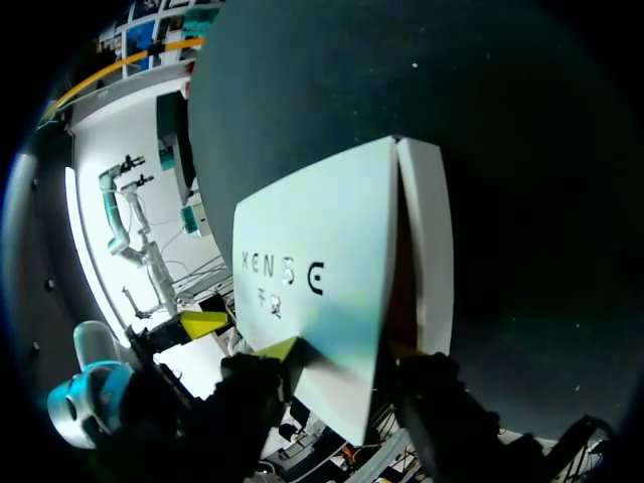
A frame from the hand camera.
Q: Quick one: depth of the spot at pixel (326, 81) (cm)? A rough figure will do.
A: I'd estimate 11 cm.
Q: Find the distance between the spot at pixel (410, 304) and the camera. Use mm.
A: Depth: 82 mm.
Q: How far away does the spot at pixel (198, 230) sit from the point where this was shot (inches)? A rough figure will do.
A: 93 in or so.
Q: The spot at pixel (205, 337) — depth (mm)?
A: Its depth is about 2636 mm.
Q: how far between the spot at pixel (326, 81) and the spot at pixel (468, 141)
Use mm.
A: About 105 mm.
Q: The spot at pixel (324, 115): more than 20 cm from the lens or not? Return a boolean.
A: false
